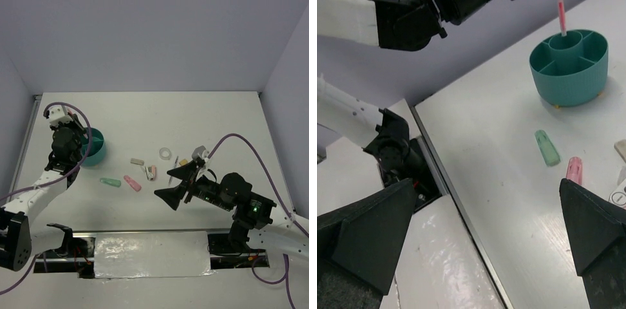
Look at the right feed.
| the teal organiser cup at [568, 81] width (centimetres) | 14.8 |
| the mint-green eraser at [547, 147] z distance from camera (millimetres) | 473 |
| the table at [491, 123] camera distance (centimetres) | 57.7 |
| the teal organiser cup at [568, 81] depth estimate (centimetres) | 45.4 |
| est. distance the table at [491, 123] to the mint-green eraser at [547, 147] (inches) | 6.3 |
